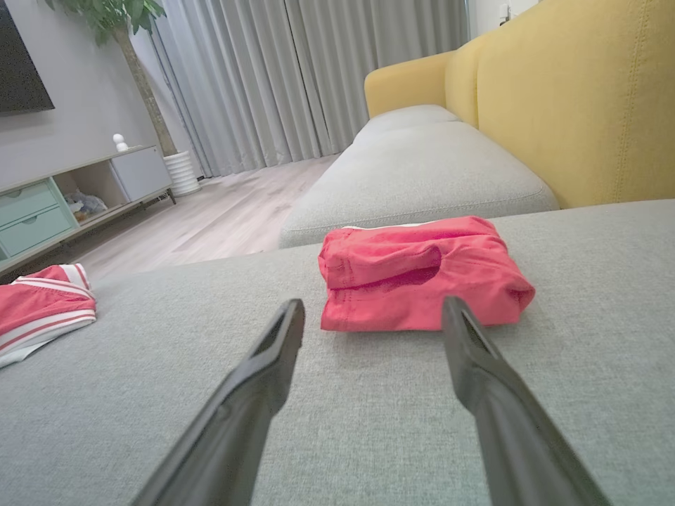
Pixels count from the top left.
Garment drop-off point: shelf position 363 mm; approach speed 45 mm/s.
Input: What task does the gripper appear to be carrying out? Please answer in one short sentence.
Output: The gripper appears to be handling clothing on a sofa.
Input: Which is farther out, the surface at (329, 43) or the TV cabinet at (23, 211)?
Output: The surface at (329, 43).
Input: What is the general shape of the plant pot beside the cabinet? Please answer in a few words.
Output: Roughly cylindrical
Input: What distance is the spot at (621, 106) from the camera at?
Output: About 48 centimetres.
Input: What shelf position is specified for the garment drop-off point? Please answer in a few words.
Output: 363 mm
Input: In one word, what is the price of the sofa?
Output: Unknown
